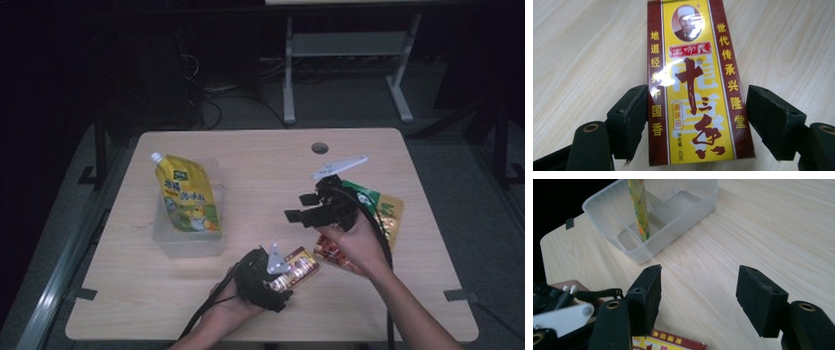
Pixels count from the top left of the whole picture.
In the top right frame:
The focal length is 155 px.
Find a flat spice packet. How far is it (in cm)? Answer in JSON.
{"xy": [697, 88], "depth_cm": 9.5}
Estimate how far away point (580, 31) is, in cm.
14.6
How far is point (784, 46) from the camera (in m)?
0.127
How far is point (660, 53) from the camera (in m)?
0.104
